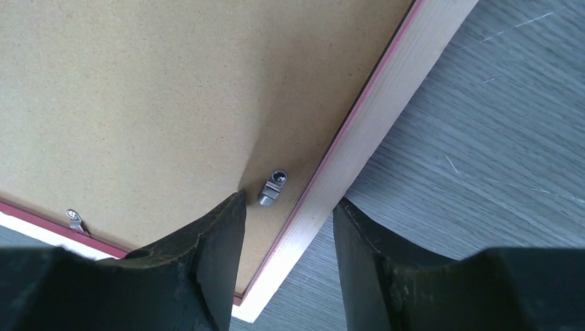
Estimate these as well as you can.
Of the surface at (105,125) and the surface at (296,56), which is a longer way from the camera? Answer in a sentence. -> Seen from the camera, of the surface at (105,125) and the surface at (296,56) the further one is the surface at (105,125).
Range to the metal clip at pixel (273,186)? No need to be exact. Answer in a sentence. -> The distance from the camera to the metal clip at pixel (273,186) is 14 cm.
What distance is the surface at (379,264) from the camera at? No need to be exact. Tell me briefly. -> The surface at (379,264) sits 7 cm from the camera.
Given 20 cm, is the surface at (465,136) nearer the camera than that? Reply YES or NO. -> YES
Work out how far the surface at (284,149) is from the camera's viewpoint. No need to be exact. Answer in a sentence. -> The surface at (284,149) lies at roughly 13 cm from the camera.
Range to the surface at (95,61)? No need to be exact. Answer in a sentence. -> In this image, the depth of the surface at (95,61) is roughly 12 cm.
